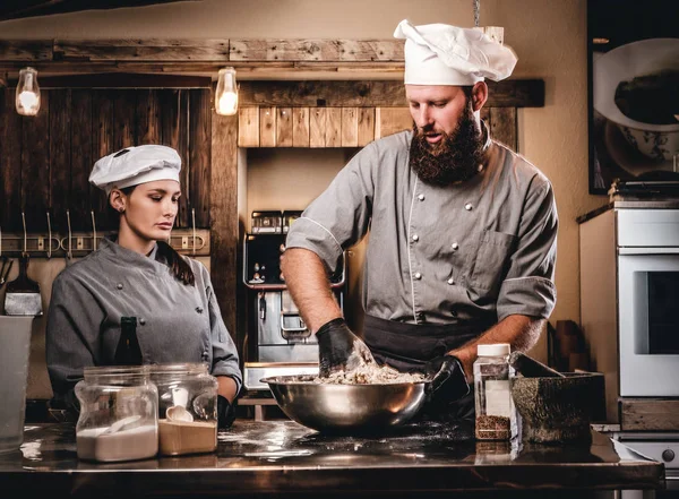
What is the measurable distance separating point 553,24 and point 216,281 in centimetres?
245

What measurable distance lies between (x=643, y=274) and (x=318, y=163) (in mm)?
2085

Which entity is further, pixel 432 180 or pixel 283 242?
pixel 283 242

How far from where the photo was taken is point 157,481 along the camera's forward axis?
1.39 m

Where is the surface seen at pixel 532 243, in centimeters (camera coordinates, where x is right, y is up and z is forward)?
(54, 2, 237)

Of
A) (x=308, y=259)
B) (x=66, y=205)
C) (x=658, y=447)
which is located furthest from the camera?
(x=66, y=205)

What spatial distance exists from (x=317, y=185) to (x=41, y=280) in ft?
5.61

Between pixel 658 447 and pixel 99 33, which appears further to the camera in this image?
pixel 99 33

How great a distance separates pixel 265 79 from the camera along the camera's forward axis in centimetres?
491

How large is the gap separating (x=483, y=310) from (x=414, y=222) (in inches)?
12.4

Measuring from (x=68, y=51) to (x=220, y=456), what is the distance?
364 cm

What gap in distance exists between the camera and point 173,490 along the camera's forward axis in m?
1.39

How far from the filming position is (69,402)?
2102 millimetres

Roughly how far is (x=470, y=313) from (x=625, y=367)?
2.01m

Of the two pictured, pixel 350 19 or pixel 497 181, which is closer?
pixel 497 181

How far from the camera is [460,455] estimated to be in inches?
60.1

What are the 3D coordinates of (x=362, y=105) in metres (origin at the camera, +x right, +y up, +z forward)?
(0.13, 0.82, 4.88)

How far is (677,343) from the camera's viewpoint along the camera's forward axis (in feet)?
13.4

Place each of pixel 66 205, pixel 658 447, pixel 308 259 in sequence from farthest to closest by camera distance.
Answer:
pixel 66 205, pixel 658 447, pixel 308 259

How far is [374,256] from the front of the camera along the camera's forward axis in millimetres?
2480

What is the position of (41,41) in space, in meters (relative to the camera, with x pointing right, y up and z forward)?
(-1.62, 1.13, 4.62)

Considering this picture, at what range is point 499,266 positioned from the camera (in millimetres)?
2359

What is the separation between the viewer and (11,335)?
165 cm
